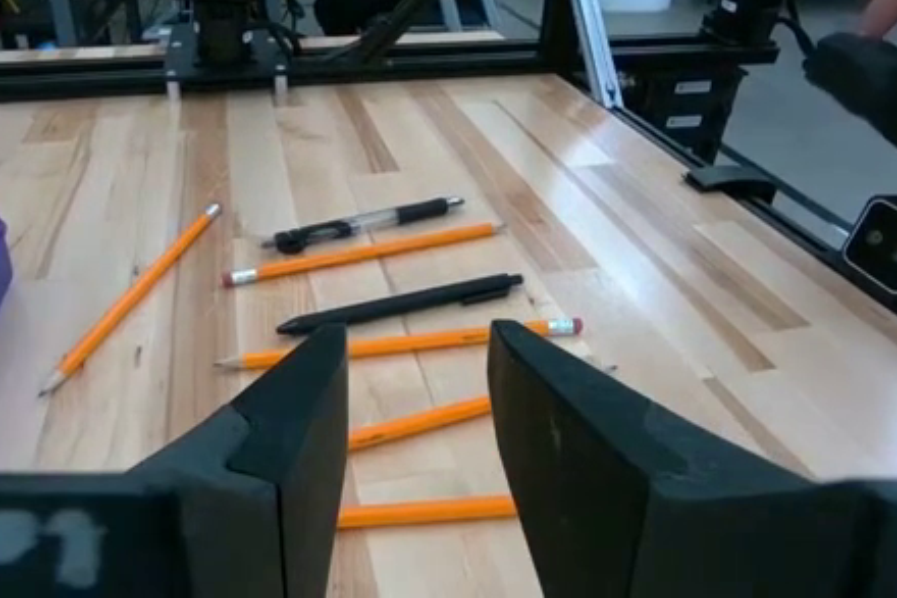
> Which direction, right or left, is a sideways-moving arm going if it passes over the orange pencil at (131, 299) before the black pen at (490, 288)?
right
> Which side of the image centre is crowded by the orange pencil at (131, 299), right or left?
left
